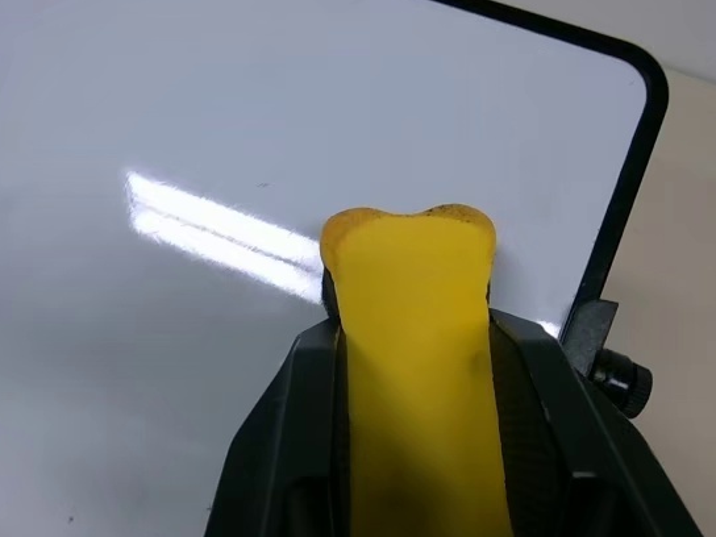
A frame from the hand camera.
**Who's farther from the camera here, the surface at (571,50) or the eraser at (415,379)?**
That's the surface at (571,50).

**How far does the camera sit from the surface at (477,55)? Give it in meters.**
0.127 m from the camera.

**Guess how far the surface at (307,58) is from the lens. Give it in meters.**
About 0.131 m.

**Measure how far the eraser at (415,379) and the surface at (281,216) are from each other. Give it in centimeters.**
Best guess: 5.4 cm.

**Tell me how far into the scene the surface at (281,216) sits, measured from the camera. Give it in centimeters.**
That's 12.4 cm.

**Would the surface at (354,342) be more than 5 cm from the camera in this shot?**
Yes.

